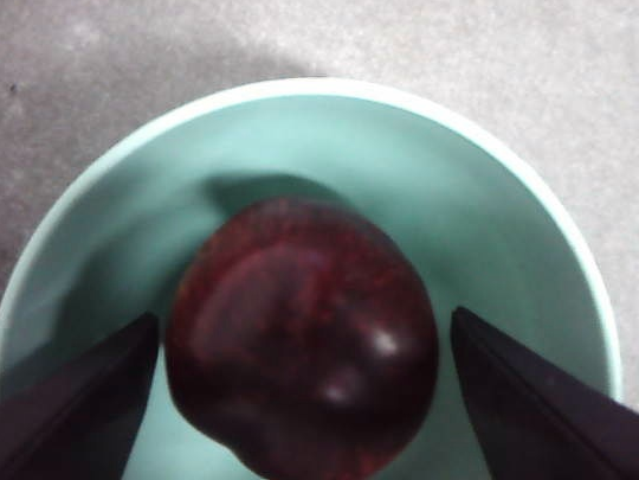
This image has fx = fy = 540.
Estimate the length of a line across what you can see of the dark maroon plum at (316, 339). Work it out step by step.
True size: about 5.5 cm
Edge pixels: (166, 339), (437, 339)
Apparent size = 437 - 166 = 271 px
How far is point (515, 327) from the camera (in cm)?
12.8
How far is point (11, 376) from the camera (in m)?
0.102
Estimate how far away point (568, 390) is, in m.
0.085
